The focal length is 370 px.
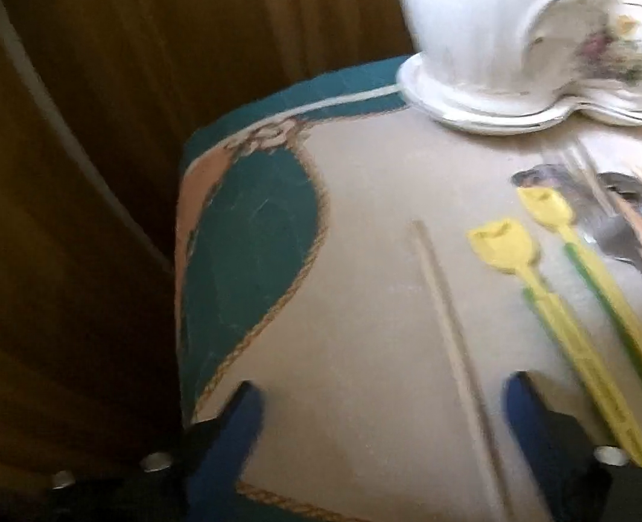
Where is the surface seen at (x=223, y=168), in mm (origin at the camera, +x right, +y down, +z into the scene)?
(-55, -51, 199)

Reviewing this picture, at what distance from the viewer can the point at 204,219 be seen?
7.12 inches

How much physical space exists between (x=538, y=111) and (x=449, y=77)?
0.048 m

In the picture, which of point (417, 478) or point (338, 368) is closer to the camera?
point (417, 478)

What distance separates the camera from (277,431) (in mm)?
116

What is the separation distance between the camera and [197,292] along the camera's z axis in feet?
0.516

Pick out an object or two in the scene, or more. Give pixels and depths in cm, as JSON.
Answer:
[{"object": "lone chopstick", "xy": [457, 349], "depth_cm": 11.9}, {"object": "yellow picks", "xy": [560, 323], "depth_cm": 10.9}]

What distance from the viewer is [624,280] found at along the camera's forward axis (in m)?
0.116

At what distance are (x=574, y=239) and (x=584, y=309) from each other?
32mm

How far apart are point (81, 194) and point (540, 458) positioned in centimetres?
45.2

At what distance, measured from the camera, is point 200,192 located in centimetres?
19.7

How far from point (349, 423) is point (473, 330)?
0.054 m

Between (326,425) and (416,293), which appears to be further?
(416,293)

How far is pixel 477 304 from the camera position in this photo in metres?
0.127

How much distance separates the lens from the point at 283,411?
0.119 metres

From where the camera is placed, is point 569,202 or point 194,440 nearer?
point 194,440

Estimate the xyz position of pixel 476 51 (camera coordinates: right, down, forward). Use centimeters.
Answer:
(6.3, -9.3, 13.3)

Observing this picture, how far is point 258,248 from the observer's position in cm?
16.3
